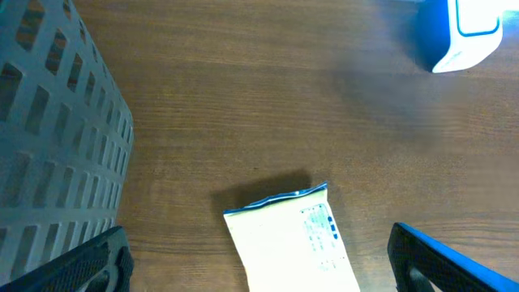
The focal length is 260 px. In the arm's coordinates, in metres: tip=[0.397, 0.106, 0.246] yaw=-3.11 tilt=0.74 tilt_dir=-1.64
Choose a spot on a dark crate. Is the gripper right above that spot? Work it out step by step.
Dark crate: at (56, 139)
Spot straight below the gripper: (240, 227)
Offset right in the image: about -0.129 m
Offset up in the image: about 0.057 m
Image right, in the arm's axes = (cos(yaw), sin(yaw)) = (cos(-3.11), sin(-3.11)) = (-1.000, -0.032)
Image up, in the arm's axes = (-sin(yaw), cos(yaw)) = (0.032, -1.000)
Move = offset right * image right + offset up * image up = -0.129 * (-1.000, -0.032) + 0.057 * (0.032, -1.000) = (0.131, -0.053) m
New position = tip + move = (0.397, 0.106) + (0.131, -0.053) = (0.528, 0.053) m
Length of the move = sqrt(0.131^2 + (-0.053)^2) = 0.141 m
Lined up (within 0.02 m)? 0.141 >= 0.02, so no
